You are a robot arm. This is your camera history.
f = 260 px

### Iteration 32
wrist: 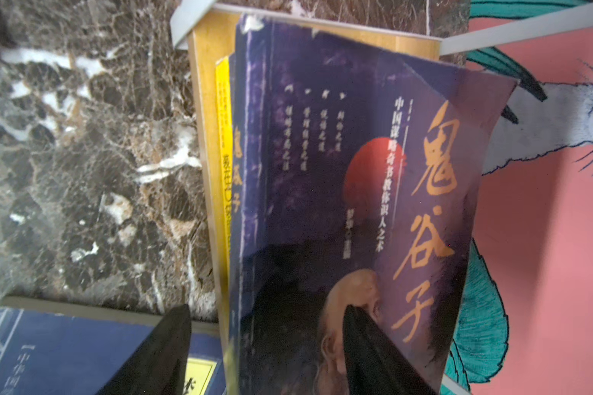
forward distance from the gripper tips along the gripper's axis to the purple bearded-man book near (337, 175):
3.1 cm

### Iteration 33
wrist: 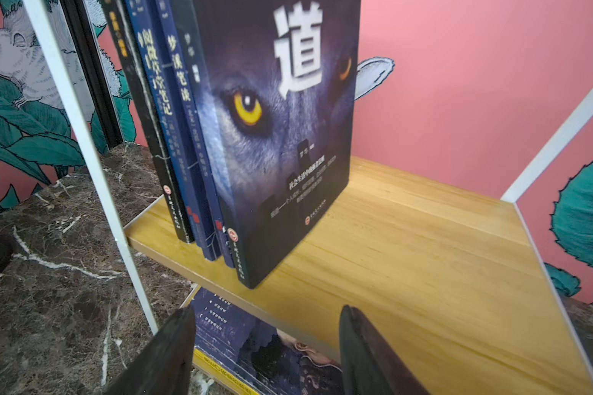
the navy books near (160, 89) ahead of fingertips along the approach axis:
6.8 cm
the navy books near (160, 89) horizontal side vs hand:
left
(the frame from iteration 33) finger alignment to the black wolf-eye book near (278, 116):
right 1.0 cm, then up 4.9 cm
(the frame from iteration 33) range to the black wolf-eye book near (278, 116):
14.6 cm
